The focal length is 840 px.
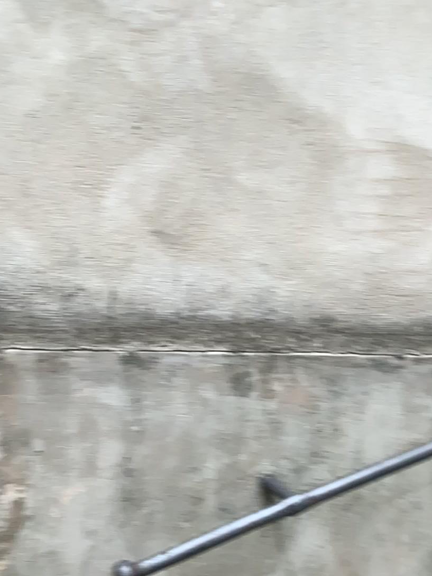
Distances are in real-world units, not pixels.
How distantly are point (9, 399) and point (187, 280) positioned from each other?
1.26 ft

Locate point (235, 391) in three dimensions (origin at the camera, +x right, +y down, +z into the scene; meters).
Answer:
(0.04, 0.19, 1.58)

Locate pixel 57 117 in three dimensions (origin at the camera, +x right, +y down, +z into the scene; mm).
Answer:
(-279, -300, 1530)

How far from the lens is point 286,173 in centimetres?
166

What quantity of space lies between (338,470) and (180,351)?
400mm

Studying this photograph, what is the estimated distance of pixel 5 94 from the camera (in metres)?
1.50

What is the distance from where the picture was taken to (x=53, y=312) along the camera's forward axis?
150 cm

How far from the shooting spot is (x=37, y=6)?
1.52 m

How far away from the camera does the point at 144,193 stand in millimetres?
1575

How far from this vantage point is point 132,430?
1517 millimetres

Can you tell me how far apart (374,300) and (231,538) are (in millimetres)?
550

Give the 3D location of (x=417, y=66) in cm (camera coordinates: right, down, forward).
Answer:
(42, -46, 176)

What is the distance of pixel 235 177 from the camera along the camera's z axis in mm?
1630

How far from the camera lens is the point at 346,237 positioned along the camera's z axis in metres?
1.69

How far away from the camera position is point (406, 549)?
65.8 inches
